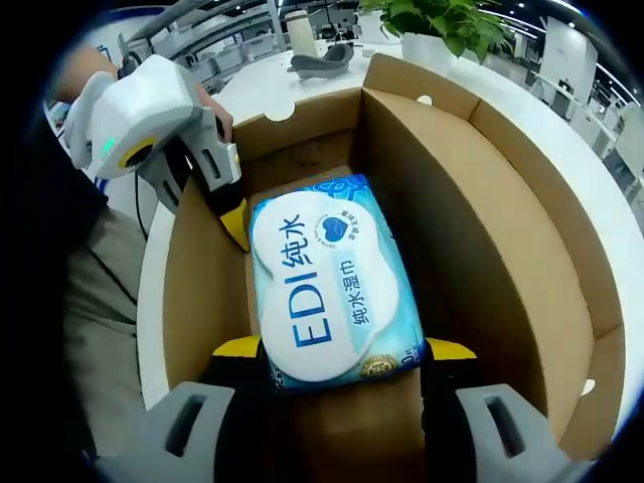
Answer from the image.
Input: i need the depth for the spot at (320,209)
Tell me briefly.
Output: About 124 millimeters from the camera.
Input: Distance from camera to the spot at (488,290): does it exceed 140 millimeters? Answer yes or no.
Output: No.
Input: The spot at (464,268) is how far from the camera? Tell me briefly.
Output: Somewhere near 91 millimeters.
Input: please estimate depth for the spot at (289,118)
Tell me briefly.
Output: Depth: 158 millimeters.
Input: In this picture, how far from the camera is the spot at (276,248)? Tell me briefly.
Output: 115 millimeters from the camera.
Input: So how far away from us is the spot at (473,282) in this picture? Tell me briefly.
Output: That's 85 millimeters.
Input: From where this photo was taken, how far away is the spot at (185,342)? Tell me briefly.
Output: It's about 82 millimeters away.
